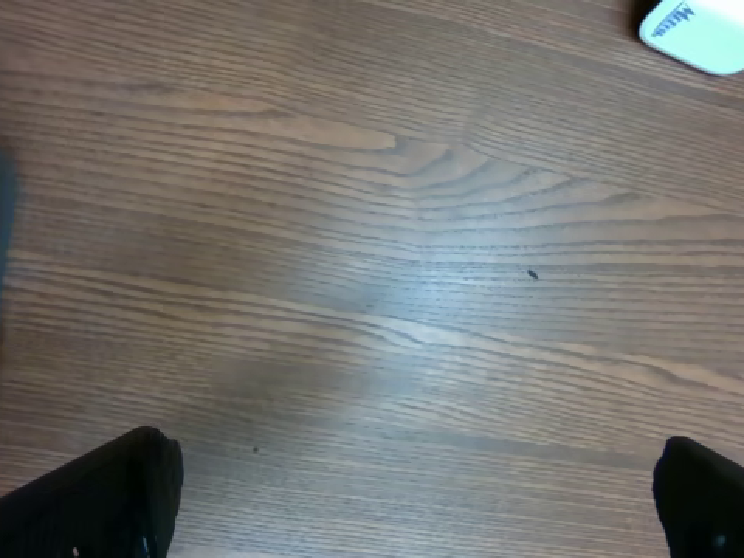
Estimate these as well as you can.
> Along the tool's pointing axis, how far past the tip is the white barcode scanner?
0.313 metres
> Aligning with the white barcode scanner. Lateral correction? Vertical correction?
right 0.208 metres, then up 0.074 metres
